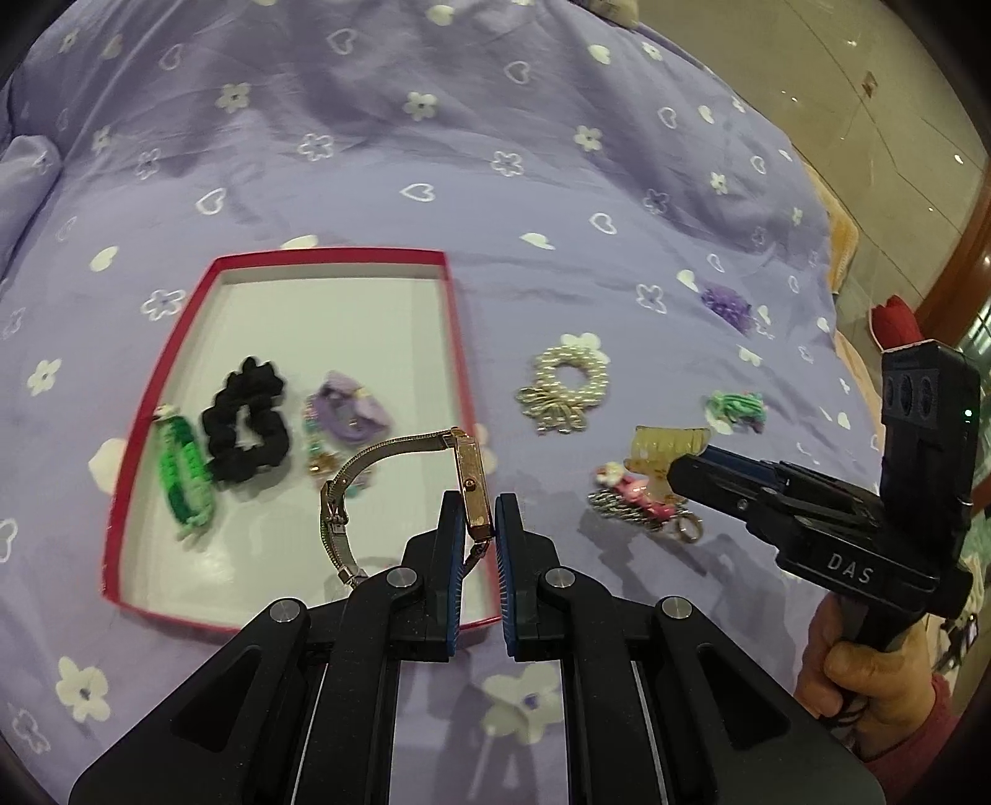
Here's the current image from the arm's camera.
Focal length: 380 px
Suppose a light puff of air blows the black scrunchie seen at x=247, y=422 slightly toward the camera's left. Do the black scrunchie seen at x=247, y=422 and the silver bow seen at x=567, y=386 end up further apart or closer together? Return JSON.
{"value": "further apart"}
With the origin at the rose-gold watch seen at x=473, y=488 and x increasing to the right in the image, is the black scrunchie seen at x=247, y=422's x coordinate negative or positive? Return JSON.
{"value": "negative"}
